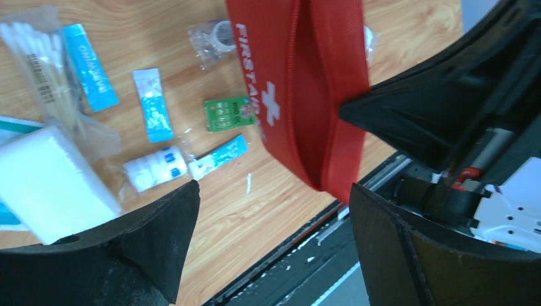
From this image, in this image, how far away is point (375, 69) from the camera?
1.469 feet

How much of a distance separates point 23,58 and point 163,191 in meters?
0.17

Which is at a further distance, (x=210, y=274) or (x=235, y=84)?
(x=210, y=274)

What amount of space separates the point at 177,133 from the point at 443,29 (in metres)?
0.53

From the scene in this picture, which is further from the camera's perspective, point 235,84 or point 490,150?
point 235,84

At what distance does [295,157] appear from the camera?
0.709 feet

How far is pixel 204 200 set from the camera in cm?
33.9

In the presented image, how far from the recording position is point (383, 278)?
10.3 centimetres

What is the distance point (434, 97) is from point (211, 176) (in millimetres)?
255

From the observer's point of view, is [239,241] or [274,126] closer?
[274,126]

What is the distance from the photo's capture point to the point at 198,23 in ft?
0.98

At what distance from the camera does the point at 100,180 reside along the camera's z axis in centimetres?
25.4

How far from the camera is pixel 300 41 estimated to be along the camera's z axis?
0.614 feet

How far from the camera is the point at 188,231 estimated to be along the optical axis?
132mm

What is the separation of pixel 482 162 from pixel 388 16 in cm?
38.2

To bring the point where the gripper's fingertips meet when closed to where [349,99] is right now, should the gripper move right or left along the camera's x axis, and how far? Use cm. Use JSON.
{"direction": "right", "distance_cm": 5.4}

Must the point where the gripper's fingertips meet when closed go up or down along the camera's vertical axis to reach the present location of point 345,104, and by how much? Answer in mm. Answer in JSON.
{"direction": "up", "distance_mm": 53}

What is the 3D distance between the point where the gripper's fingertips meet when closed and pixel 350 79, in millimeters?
92

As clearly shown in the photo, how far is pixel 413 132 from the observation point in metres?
0.18

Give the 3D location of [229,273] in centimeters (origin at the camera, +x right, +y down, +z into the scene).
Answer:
(-6.3, 16.2, 37.6)

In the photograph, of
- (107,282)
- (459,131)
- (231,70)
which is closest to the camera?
(107,282)

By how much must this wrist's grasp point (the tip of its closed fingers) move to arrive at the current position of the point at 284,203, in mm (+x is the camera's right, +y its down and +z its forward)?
(15, 52, 253)

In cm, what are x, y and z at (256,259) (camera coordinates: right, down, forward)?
(-2.7, 14.9, 39.6)

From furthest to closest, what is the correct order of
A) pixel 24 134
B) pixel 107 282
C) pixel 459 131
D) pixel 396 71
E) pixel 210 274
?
1. pixel 396 71
2. pixel 210 274
3. pixel 24 134
4. pixel 459 131
5. pixel 107 282

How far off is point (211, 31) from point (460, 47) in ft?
0.78

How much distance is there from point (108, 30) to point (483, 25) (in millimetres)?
295

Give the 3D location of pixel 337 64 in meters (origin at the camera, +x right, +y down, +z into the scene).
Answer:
(0.039, -0.058, 0.175)
